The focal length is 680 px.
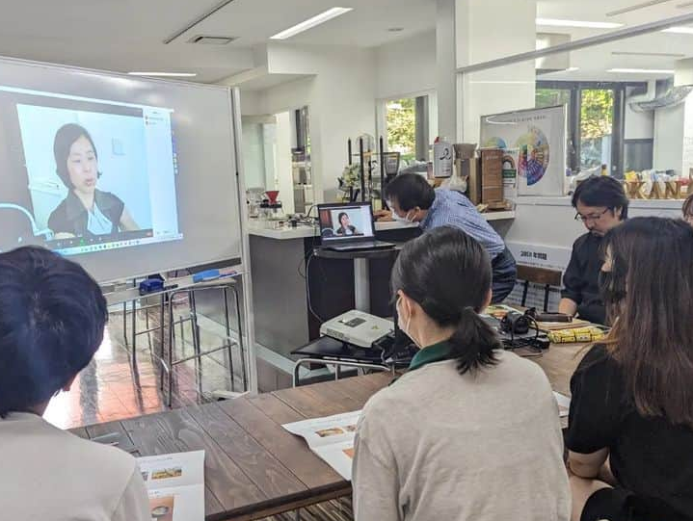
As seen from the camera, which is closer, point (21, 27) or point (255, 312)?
point (255, 312)

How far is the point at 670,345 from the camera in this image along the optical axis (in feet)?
4.45

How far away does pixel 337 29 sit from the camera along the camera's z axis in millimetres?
6753

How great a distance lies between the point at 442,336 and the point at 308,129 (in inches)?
295

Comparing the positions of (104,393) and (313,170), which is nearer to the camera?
(104,393)

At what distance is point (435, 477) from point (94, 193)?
7.14ft

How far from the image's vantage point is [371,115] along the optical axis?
26.9 ft

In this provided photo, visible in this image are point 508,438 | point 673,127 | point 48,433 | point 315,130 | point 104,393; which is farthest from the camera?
point 315,130

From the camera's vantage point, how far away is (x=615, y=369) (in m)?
1.38

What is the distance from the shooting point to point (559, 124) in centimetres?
468

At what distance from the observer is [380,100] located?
818 centimetres

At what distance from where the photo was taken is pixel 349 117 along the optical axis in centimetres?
806

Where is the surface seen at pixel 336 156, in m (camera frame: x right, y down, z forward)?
(-0.11, -1.20, 7.92)

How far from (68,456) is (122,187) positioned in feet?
7.42

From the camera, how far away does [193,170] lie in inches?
137

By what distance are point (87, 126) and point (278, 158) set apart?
6.98 metres

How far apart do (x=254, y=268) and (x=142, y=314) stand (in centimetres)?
234

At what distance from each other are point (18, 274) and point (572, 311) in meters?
2.62

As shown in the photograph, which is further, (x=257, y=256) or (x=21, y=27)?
(x=21, y=27)

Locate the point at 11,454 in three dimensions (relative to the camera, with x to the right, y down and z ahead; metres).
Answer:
(-0.42, 0.25, 0.85)

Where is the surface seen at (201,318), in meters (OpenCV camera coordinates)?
(-1.28, 0.51, 5.99)

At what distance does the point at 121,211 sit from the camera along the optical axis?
9.76 ft

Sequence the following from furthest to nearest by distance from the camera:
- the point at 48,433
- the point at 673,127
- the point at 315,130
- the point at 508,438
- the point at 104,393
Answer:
the point at 315,130, the point at 673,127, the point at 104,393, the point at 508,438, the point at 48,433
